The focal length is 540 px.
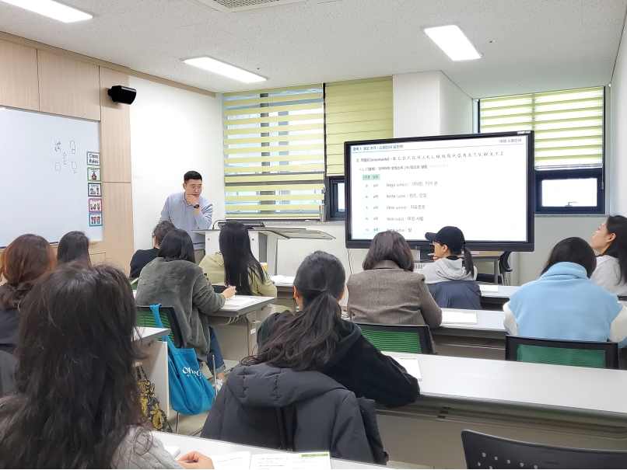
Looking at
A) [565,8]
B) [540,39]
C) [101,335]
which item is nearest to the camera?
[101,335]

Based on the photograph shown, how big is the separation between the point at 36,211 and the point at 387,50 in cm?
351

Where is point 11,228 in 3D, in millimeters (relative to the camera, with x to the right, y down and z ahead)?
(-2517, -58, 4469)

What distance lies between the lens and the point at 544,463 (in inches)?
42.7

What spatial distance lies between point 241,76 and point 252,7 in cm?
231

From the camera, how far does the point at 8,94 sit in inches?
173

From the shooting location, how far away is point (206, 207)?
5.91 meters

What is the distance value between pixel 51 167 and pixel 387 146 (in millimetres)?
3169

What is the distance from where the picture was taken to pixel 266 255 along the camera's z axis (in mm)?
4895

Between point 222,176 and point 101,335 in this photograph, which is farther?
point 222,176

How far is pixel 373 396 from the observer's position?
165 centimetres

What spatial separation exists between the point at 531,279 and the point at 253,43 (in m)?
4.16

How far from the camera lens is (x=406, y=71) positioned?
5.99 metres

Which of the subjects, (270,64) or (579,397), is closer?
(579,397)

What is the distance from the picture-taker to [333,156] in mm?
6574

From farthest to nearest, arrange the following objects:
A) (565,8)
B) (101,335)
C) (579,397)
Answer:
(565,8) → (579,397) → (101,335)

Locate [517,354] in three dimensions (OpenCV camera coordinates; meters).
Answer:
(0.81, 0.48, 2.13)

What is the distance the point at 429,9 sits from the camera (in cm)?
402

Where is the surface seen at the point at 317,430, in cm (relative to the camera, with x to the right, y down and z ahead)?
(1, 49, 134)

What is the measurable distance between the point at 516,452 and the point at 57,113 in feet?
16.0

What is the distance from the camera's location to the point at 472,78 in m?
6.33

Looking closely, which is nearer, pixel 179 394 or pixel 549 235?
pixel 179 394

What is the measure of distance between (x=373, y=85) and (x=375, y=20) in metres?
2.15
